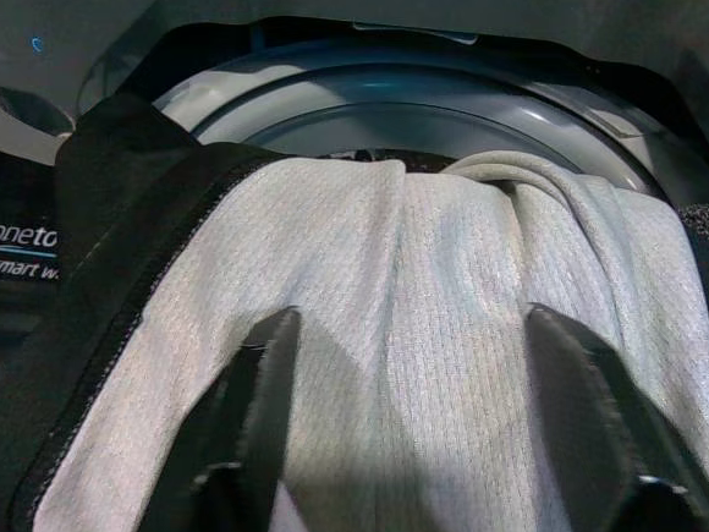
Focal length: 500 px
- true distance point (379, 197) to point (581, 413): 0.074 meters
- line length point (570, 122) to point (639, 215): 0.314 meters
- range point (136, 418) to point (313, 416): 0.038 meters
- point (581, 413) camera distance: 0.084 meters
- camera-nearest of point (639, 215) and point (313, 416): point (313, 416)
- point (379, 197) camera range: 0.135 meters
